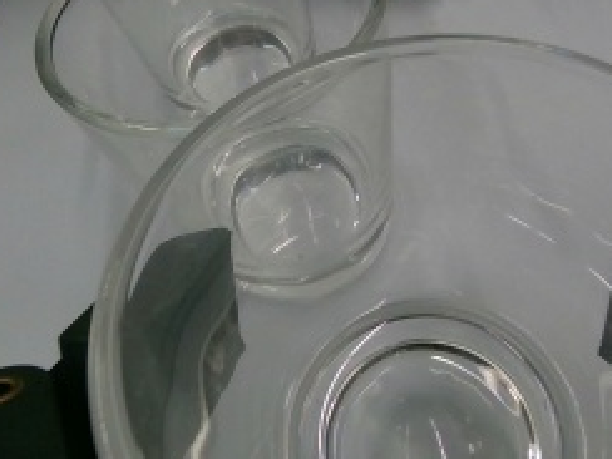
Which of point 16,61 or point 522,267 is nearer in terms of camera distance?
point 522,267

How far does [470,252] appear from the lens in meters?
0.134

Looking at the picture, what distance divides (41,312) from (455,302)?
135 mm

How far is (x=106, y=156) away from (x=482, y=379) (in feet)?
0.559

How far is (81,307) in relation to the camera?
186mm

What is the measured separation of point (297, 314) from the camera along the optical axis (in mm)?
126

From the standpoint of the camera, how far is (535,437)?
98mm

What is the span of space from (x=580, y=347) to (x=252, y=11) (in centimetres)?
17.4

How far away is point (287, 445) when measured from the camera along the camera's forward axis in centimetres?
10.8

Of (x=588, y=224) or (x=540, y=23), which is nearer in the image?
(x=588, y=224)

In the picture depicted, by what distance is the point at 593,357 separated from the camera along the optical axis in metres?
0.105

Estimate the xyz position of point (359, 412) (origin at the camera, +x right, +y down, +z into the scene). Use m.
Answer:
(0.011, 0.037, 0.110)

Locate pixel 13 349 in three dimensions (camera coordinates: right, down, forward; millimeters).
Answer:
(-90, 38, 183)

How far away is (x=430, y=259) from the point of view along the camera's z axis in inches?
5.34

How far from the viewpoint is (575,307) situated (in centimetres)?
11.4

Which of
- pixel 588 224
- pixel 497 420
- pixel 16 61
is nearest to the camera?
pixel 497 420

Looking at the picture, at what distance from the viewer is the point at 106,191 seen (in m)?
0.212

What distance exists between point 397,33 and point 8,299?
17.5cm

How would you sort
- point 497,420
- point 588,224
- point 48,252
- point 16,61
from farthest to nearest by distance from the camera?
1. point 16,61
2. point 48,252
3. point 588,224
4. point 497,420

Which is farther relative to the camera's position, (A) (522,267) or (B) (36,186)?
(B) (36,186)

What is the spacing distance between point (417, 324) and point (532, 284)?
29mm

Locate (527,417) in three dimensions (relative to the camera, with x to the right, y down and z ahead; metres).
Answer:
(0.043, 0.037, 0.102)

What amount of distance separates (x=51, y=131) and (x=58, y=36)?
0.121 meters
